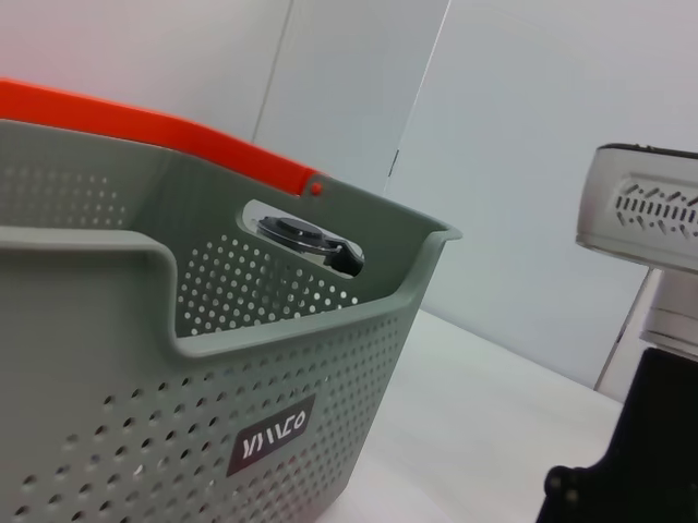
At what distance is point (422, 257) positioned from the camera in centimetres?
35.9

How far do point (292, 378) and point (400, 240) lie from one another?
7.15 inches

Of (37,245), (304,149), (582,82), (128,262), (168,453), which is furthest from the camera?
(582,82)

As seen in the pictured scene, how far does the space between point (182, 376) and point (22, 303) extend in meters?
0.07

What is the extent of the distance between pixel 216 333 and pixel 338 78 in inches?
22.85

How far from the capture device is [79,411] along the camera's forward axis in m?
0.18

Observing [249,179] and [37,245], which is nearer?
[37,245]

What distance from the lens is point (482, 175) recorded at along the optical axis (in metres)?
0.93

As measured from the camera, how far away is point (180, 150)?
0.51 meters

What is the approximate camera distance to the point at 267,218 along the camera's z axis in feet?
2.12

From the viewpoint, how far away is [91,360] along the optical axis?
0.586 feet

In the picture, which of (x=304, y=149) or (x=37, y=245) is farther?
(x=304, y=149)

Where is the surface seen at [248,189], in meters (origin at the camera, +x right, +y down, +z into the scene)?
(-0.071, -0.058, 0.499)

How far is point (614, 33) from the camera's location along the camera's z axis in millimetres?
835

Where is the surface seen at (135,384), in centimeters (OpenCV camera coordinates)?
(-6.1, 3.5, 19.8)

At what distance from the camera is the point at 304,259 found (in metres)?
0.48

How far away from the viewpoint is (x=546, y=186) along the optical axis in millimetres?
893

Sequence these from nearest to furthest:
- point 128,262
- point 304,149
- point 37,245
point 37,245 → point 128,262 → point 304,149

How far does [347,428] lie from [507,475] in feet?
0.79

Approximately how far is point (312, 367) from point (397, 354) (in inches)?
4.89

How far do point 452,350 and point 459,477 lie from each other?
323 mm

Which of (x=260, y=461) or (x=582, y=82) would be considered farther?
(x=582, y=82)

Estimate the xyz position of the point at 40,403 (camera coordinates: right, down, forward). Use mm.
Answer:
(-77, 35, 172)
